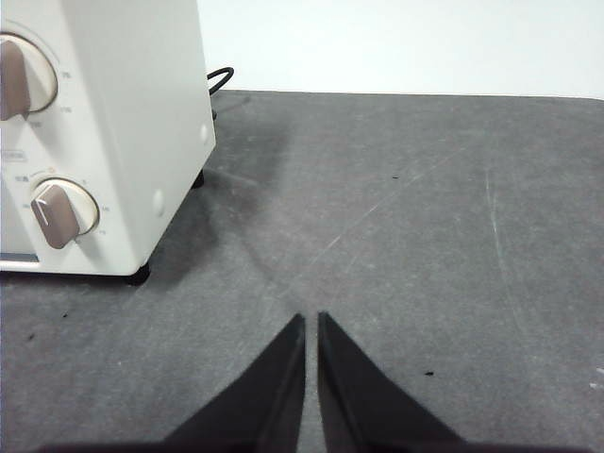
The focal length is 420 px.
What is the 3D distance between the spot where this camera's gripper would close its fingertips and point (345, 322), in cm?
15.8

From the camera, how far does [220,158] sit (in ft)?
1.563

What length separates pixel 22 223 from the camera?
0.256 metres

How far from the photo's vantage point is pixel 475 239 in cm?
35.3

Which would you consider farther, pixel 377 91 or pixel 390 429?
pixel 377 91

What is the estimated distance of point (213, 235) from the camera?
353 mm

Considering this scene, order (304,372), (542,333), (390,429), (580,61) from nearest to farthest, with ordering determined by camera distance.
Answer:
(390,429) → (304,372) → (542,333) → (580,61)

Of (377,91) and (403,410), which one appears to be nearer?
(403,410)

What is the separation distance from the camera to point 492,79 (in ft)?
2.071

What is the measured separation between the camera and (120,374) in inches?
9.56

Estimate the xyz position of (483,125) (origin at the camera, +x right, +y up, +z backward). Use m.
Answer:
(0.227, 0.130, -0.559)

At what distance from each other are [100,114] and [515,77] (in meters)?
0.598

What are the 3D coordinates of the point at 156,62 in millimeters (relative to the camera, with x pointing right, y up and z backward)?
(-100, 106, -279)

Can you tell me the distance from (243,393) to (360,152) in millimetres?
435

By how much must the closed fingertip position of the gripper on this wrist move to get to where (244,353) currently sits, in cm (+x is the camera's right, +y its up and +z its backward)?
(-4.0, -4.7, -13.2)

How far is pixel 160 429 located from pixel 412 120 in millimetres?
487

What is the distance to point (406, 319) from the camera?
10.98 inches

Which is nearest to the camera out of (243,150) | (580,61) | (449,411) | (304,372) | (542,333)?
(304,372)

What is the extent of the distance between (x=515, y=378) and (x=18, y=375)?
281 mm

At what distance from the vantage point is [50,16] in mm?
187

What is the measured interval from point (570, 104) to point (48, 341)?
0.709m

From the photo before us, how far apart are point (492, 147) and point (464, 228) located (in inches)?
7.39

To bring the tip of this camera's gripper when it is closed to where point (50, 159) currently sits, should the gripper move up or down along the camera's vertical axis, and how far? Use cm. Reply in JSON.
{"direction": "up", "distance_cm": 6.5}

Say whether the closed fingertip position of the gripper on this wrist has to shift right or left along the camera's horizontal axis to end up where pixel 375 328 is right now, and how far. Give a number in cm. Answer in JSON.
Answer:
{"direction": "right", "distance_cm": 4.1}

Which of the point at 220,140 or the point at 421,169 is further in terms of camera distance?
the point at 220,140

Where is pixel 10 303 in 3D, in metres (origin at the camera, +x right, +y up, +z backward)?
(-0.201, -0.053, -0.287)

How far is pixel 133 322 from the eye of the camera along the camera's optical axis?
275mm
